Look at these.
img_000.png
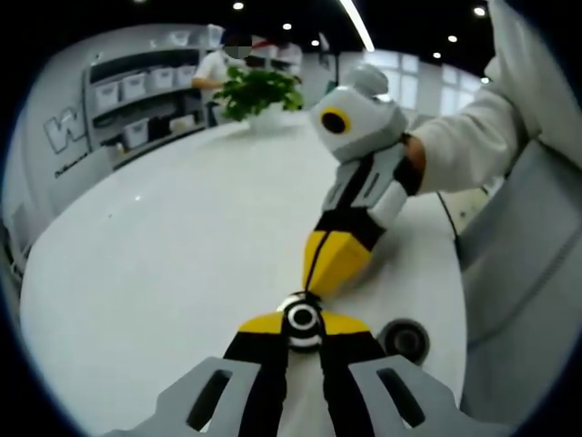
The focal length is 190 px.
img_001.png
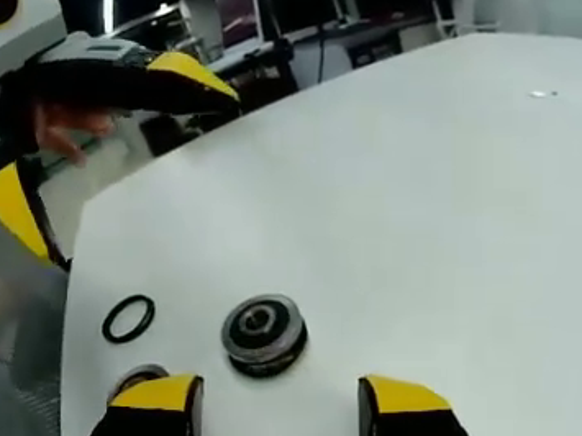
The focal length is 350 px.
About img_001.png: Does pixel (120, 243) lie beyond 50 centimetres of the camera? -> Nope
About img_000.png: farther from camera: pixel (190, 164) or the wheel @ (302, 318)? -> Pixel (190, 164)
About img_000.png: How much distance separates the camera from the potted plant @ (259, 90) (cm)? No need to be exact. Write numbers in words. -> Fifty-eight centimetres
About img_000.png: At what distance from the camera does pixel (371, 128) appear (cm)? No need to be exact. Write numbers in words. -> Thirteen centimetres
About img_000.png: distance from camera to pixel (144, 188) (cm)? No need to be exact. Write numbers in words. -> Thirty-six centimetres
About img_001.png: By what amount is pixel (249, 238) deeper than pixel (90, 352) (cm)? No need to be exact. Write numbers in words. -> Seven centimetres
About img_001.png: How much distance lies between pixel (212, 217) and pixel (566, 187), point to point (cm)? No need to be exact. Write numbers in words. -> Thirty-one centimetres
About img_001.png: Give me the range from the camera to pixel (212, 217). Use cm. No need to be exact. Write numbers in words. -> Thirty-two centimetres
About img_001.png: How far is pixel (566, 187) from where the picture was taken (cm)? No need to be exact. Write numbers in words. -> Nineteen centimetres
